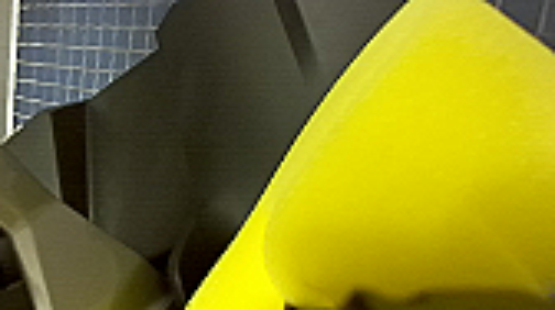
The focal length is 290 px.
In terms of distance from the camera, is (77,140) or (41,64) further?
(41,64)

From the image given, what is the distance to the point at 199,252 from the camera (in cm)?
21.5

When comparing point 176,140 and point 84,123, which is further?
point 84,123

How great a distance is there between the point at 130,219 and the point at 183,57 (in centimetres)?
18.9

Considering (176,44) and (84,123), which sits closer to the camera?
(176,44)

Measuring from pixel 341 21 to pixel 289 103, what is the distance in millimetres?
68

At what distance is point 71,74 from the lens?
29.86 inches

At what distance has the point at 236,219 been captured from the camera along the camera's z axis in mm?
230

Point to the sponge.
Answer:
[431, 166]

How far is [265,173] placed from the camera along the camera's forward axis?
0.731 ft

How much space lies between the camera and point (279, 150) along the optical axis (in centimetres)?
21.9

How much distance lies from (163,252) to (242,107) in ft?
0.576

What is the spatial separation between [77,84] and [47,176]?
50.0 centimetres

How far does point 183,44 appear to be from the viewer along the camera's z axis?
0.274 m

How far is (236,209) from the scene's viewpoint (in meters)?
0.231

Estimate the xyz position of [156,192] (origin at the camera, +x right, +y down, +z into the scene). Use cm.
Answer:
(-12.2, 3.8, 31.3)

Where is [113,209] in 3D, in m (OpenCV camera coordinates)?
(-0.185, 0.062, 0.342)

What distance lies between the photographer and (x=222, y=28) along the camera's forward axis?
252 millimetres

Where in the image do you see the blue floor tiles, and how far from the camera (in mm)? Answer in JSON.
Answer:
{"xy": [84, 51], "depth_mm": 736}
